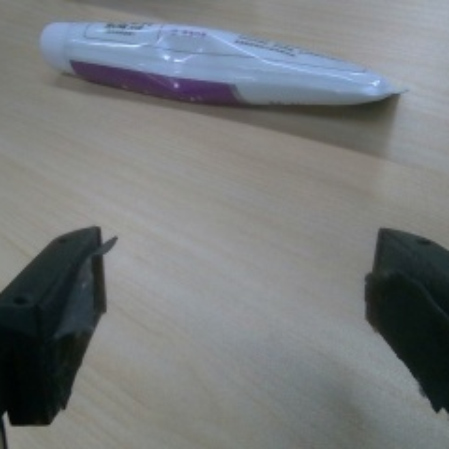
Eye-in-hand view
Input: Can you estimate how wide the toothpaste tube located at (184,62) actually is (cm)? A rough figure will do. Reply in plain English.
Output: The width of the toothpaste tube located at (184,62) is 3 centimeters.
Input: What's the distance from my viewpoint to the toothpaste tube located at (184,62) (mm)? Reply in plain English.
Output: Relative to the camera, the toothpaste tube located at (184,62) sits at a depth of 206 millimeters.
